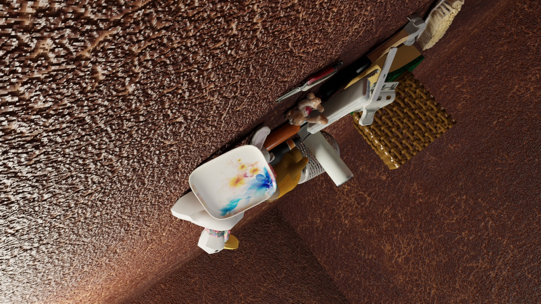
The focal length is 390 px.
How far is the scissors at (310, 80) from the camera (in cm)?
87.3
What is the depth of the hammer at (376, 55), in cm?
102.6
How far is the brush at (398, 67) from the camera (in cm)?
124.3
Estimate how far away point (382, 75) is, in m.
1.008
